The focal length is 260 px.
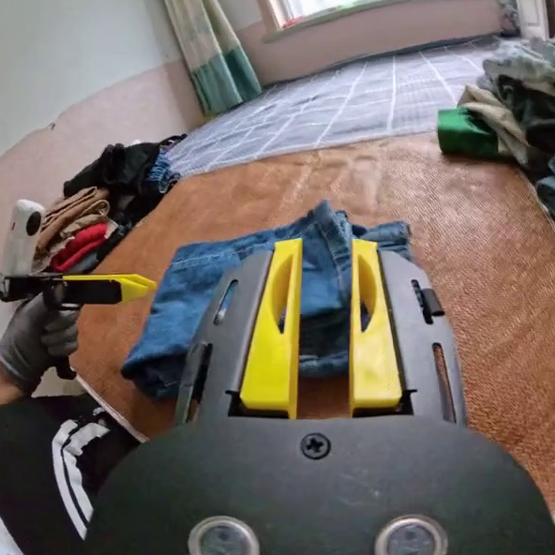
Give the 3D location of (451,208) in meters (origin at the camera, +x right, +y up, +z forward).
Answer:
(0.268, 0.104, 0.339)

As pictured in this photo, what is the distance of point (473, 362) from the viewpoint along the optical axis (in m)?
0.204

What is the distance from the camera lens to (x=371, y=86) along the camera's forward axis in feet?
3.159

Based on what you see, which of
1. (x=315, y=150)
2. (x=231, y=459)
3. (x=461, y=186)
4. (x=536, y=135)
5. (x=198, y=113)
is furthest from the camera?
(x=198, y=113)

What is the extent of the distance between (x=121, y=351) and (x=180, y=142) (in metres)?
1.847

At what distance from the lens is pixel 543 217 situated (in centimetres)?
23.8

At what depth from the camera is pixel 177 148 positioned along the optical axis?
1.647 meters

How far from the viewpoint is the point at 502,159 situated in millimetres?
333

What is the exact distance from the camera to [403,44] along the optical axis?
1299mm

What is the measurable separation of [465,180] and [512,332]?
0.964 feet

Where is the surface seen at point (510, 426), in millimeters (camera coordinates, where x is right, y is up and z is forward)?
(194, -143, 153)

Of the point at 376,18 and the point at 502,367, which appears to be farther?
the point at 376,18

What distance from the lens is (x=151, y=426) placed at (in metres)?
0.333

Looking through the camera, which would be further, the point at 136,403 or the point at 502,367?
the point at 136,403

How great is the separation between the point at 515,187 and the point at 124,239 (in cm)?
105.8

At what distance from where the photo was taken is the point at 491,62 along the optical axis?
0.268 metres

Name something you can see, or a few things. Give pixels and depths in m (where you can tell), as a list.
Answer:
- green curtain [191,33]: 1.593 m
- grey checked sheet [352,103]: 0.877 m
- folded jeans [190,303]
- mat [482,277]: 0.252 m

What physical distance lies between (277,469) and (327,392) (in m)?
0.240
